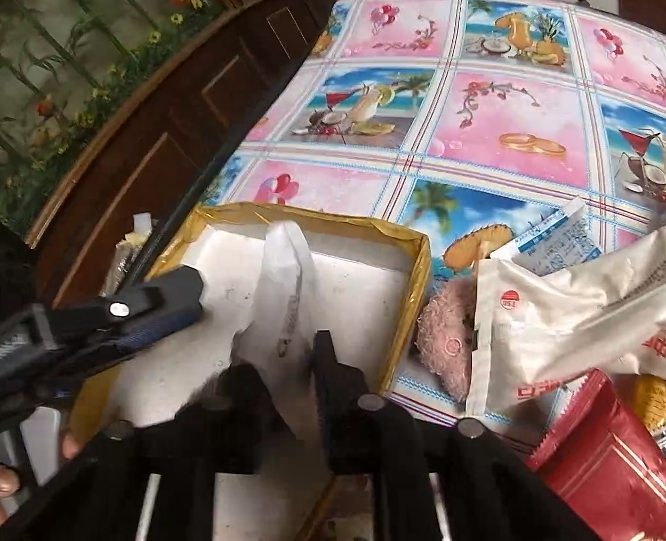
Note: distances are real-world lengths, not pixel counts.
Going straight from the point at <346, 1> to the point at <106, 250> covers 857 mm.
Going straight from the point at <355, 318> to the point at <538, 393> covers 105 mm.
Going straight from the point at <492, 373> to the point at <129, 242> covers 815 mm.
